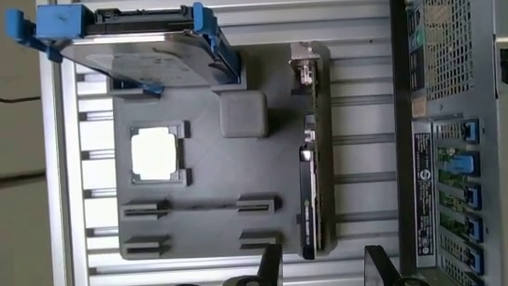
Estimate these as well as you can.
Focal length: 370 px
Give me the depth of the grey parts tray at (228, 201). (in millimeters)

Approx. 367 mm.

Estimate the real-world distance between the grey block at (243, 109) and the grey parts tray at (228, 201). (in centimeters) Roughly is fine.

Approx. 16 cm.

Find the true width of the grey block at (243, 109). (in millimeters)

Approx. 29 mm.

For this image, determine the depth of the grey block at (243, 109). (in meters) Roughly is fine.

Approx. 0.23 m.

